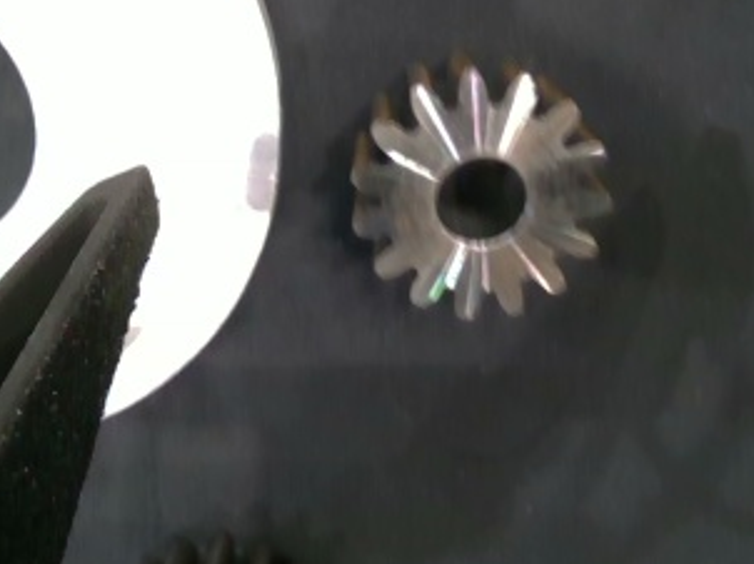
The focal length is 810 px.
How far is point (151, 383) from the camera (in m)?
0.164
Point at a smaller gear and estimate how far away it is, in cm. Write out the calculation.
Position in the image: (480, 188)
Endpoints: (353, 167), (598, 216)
Apparent size = sqrt((598 - 353)^2 + (216 - 167)^2) = 250 px
Actual size ≈ 4.1 cm
Depth = focal length * actual size / apparent size = 810 * 4.1 / 250 = 13.3 cm
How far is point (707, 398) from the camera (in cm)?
17.3
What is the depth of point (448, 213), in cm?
13.5
